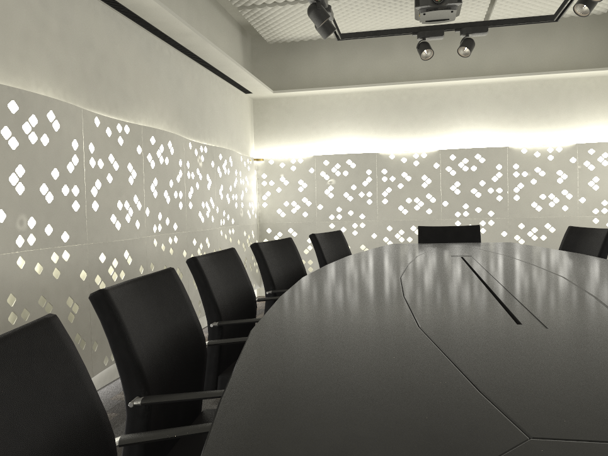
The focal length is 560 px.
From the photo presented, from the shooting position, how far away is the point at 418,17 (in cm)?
412

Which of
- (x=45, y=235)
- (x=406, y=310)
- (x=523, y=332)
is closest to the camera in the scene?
(x=523, y=332)

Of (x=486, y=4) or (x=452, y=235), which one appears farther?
(x=486, y=4)

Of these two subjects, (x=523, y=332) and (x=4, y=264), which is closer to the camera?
(x=523, y=332)

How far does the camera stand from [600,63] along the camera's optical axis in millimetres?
5060

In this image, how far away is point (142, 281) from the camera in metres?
1.34

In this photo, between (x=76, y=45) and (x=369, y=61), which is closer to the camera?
(x=76, y=45)

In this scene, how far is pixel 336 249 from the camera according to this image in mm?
3392

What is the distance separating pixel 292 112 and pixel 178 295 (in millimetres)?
4393

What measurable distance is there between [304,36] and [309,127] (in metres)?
0.88

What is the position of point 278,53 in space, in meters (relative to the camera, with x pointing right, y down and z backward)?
(-0.26, -1.77, -5.64)

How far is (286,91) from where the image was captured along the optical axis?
5396 mm

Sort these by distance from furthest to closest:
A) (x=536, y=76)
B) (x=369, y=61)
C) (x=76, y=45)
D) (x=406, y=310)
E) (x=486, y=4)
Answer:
(x=369, y=61)
(x=536, y=76)
(x=486, y=4)
(x=76, y=45)
(x=406, y=310)

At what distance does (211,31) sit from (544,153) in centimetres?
313

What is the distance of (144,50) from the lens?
3.43 meters

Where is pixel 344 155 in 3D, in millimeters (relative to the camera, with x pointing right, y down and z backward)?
(389, -696, -5386)

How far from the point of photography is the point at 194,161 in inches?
159

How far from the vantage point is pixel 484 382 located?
783 millimetres

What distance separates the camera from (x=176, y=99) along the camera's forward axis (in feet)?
12.7

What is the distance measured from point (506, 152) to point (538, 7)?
1.24 metres

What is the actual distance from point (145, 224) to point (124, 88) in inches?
31.0

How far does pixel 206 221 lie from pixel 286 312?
9.61 feet

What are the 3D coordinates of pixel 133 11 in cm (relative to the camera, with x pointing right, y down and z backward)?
(-95, -121, -310)
